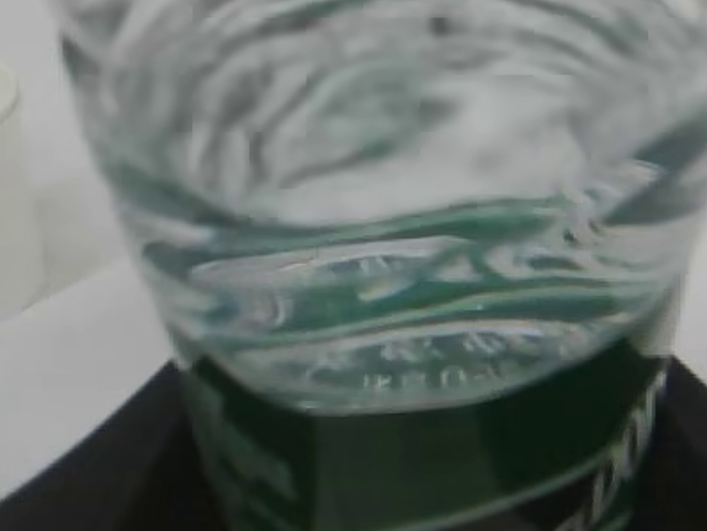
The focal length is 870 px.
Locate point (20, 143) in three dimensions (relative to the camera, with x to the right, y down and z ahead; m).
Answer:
(-0.127, -0.047, 0.344)

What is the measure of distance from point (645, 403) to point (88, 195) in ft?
1.21

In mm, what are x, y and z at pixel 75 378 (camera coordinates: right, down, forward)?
(-100, 40, 334)

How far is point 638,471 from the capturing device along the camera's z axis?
10.1cm

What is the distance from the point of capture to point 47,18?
59.6cm

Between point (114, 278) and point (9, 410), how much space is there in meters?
0.07

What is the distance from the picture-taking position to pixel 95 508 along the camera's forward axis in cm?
8.1

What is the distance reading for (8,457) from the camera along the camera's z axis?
30.8 centimetres

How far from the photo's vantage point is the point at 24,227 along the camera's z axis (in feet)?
1.16

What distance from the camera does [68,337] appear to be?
35.1 cm

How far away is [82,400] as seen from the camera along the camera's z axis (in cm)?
32.6

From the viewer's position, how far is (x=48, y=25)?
0.59m

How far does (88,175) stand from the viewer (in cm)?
44.2

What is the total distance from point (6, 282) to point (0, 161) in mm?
51

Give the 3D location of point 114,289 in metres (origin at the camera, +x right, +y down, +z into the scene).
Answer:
(-0.098, 0.009, 0.372)
